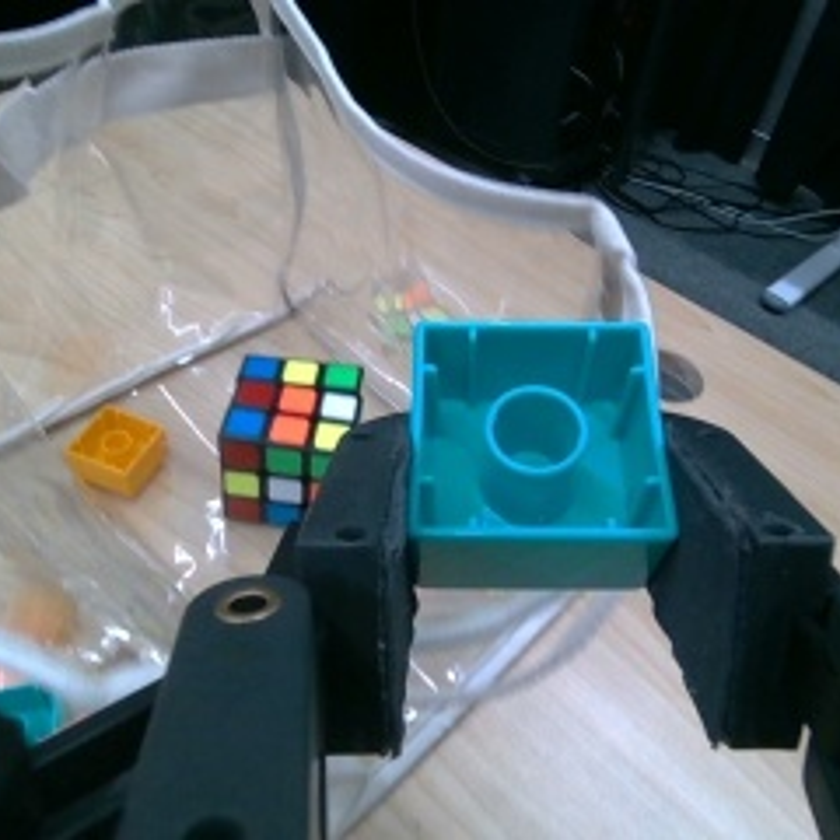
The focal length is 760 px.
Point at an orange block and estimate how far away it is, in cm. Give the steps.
Position in the image: (113, 449)
Opposite edges: (77, 436), (158, 469)
Apparent span = sqrt((158 - 77)**2 + (469 - 436)**2) = 87 px
Actual span ~ 3.9 cm
Distance = focal length * actual span / apparent span = 760 * 3.9 / 87 = 34.1 cm
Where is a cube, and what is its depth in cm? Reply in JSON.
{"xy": [288, 432], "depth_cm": 31.9}
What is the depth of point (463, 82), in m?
1.712
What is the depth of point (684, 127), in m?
2.170
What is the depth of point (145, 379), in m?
0.403
